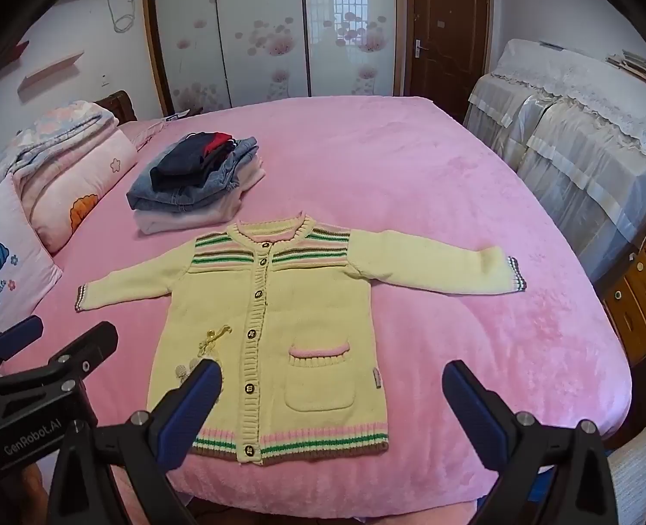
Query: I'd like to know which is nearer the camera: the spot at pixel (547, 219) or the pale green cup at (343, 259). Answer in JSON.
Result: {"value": null}
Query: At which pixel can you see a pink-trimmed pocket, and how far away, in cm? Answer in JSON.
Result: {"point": [319, 378], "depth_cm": 28.3}
